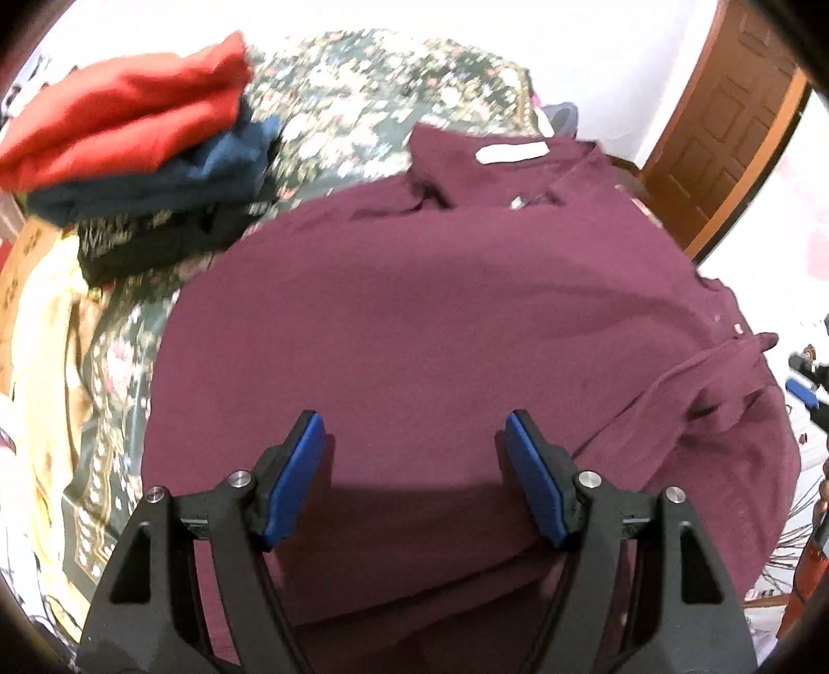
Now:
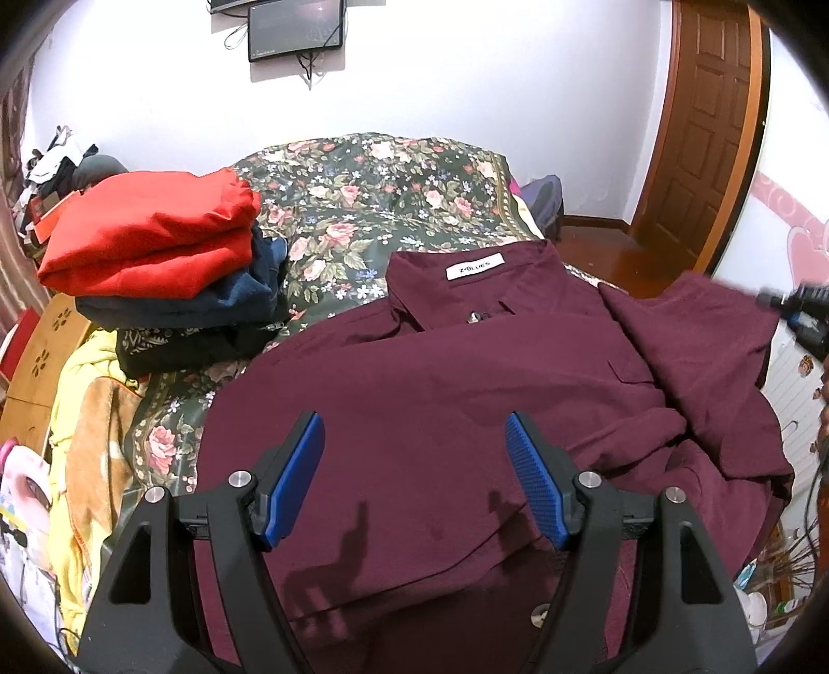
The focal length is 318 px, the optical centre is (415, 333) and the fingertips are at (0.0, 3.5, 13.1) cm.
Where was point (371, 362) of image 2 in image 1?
[390, 239]
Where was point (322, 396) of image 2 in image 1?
[322, 282]
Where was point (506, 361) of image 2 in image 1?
[566, 256]
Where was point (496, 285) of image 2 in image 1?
[540, 175]
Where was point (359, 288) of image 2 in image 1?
[369, 163]
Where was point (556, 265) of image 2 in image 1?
[604, 168]
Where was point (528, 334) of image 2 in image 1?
[587, 230]
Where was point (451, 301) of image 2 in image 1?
[490, 180]
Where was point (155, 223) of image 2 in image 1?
[121, 81]
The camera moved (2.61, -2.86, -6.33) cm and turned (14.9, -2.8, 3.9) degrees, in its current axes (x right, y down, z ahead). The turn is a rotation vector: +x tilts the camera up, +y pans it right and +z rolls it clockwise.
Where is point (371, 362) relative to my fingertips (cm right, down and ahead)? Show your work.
Match in image 1: (390, 239)
Lens distortion: small
With the camera's turn undone = (390, 239) rotated by (-14.9, 2.8, -3.9) degrees = (403, 326)
Shift in y = 326 - 362 = -36 px
Pixels from centre = 326 - 333 = -7 px
Depth = (focal length × move down - pixels from centre × move ahead) / shift = (318 × (-2.86) - (-7) × (-6.33)) / (-36) = (-909.48 - 44.31) / (-36) = -953.79 / (-36) = 26.5 cm
Right of the camera = (x - centre x) × depth / focal length = (371 - 415) × 26.5 / 318 = -3.7 cm
Down from the camera = (y - centre y) × depth / focal length = (362 - 333) × 26.5 / 318 = 2.4 cm
Offset = (right, down, depth) - fingertips = (-3.7, 2.4, 26.5) - (0.0, 3.5, 13.1) = (-3.7, -1.1, 13.4) cm
Would the fingertips close on that exact spot? no
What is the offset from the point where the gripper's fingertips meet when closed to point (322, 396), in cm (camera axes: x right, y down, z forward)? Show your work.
Match in image 1: (322, 282)
Lens distortion: too large to triangulate
Depth ≈ 23.9 cm
Right of the camera ≈ -7.3 cm
Down from the camera ≈ 5.0 cm
Offset = (right, down, depth) - fingertips = (-7.3, 5.0, 23.9) - (0.0, 3.5, 13.1) = (-7.3, 1.5, 10.8) cm
Would the fingertips close on that exact spot? no
